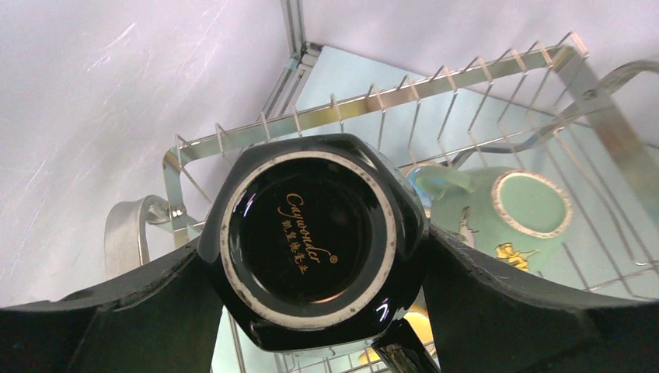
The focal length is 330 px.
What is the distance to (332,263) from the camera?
0.10 metres

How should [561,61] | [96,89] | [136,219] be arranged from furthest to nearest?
[96,89] → [561,61] → [136,219]

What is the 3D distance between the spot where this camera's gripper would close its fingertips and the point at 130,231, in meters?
0.12

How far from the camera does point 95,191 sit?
38.0cm

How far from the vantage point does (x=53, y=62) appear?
0.936ft

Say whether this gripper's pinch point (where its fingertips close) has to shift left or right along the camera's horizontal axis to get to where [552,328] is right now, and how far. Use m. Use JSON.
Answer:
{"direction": "right", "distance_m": 0.041}

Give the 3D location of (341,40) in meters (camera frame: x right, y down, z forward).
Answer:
(0.022, -0.323, 0.727)

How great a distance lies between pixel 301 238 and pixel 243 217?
18 mm

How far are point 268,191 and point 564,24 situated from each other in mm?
623

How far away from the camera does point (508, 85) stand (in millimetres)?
668

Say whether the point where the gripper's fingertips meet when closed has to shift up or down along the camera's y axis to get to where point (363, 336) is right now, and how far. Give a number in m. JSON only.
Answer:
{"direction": "down", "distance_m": 0.026}

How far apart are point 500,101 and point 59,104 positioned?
0.73 metres

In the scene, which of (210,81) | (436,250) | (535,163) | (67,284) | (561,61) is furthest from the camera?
(535,163)

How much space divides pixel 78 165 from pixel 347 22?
1.786 ft

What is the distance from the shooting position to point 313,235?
102mm

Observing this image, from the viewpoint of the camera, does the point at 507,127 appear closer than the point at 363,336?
No

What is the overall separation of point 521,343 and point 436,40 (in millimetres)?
668

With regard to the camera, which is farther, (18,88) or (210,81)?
(210,81)

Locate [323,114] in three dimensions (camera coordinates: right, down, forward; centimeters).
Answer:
(-0.6, -6.0, 27.5)

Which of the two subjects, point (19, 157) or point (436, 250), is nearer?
point (436, 250)

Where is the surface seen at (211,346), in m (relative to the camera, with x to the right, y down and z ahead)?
(-0.041, 0.054, 0.113)

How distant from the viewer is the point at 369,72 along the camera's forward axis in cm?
72.7

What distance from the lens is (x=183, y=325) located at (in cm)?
9.2

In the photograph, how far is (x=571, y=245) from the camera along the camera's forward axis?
1.961ft

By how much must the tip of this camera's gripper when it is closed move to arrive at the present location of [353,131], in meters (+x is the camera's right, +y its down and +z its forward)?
(0.047, -0.131, 0.526)

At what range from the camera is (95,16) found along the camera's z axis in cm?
30.5

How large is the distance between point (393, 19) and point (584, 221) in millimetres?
518
